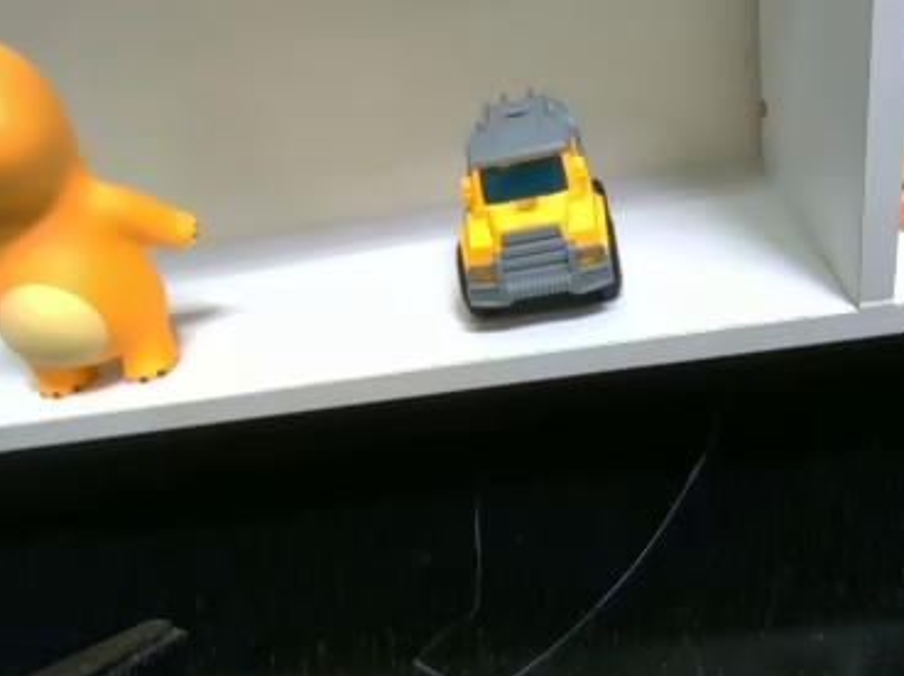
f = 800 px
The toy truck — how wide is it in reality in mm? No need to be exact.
56

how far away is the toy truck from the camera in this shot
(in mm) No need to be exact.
293

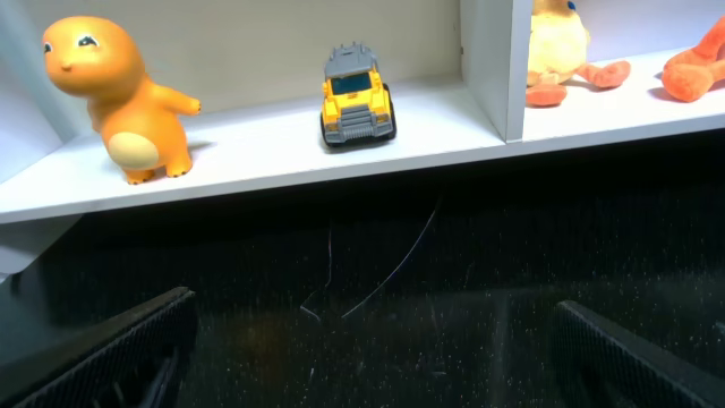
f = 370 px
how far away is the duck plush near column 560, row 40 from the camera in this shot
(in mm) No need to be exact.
322

